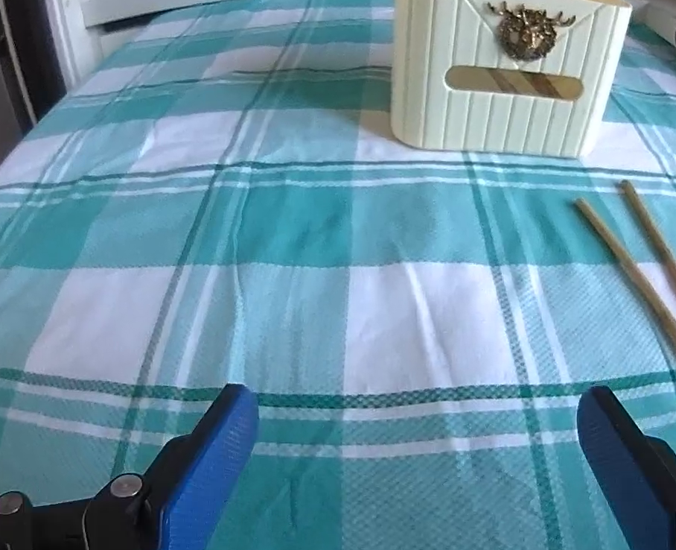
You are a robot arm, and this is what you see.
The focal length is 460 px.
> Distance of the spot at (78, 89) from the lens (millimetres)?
469
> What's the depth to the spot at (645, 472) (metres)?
0.068
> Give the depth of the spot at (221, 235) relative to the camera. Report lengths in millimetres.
264
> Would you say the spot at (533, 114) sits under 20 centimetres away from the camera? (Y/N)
N.
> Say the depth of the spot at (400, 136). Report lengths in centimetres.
32.1
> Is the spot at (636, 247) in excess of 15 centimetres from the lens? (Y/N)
Y.
